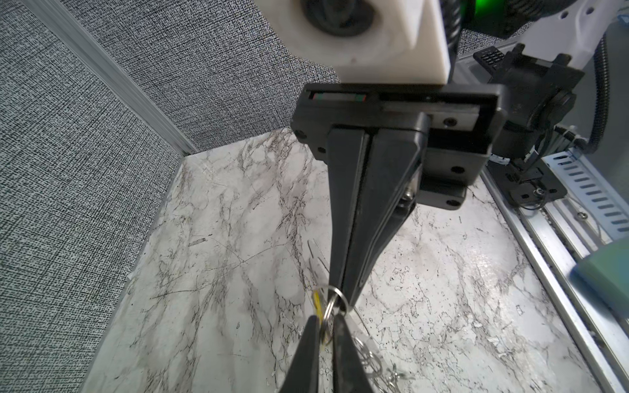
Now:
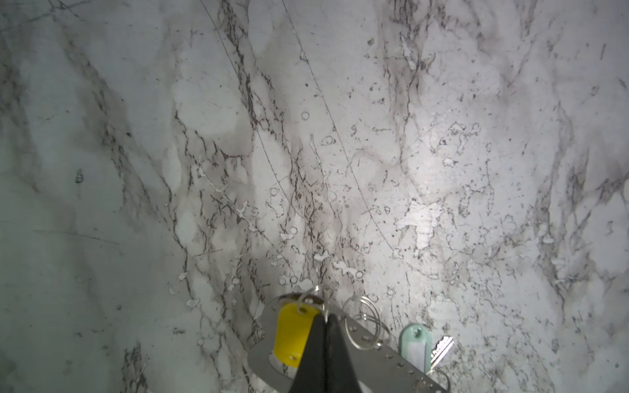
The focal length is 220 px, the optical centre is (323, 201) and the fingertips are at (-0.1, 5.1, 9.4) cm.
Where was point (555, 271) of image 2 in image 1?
[494, 347]
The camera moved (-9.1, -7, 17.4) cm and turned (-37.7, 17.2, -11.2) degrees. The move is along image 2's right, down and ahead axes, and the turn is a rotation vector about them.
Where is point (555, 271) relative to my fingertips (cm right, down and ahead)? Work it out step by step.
Same point in image 1: (494, 347)
Lens distortion: small
Without the rotation = (494, 347) rotated by (37.7, -17.2, 11.2) degrees = (377, 194)
Parallax in x = 377 - 555 = -178 px
Pixels from centre = 377 - 323 = 54 px
Depth = (focal length * move right - pixels from centre * move ahead) / parallax = (220 * (-9.1) - 54 * 17.4) / (-178) = (-2002 - 939.6) / (-178) = -2941.6 / (-178) = 16.5 cm
Right of the camera ≈ 17.4 cm
Down from the camera ≈ 4.9 cm
From the fingertips = (right, down, depth) - fingertips = (17.4, 4.9, 16.5) - (-0.1, 5.1, 9.4) = (17.5, -0.2, 7.1) cm
Between the fingers? no
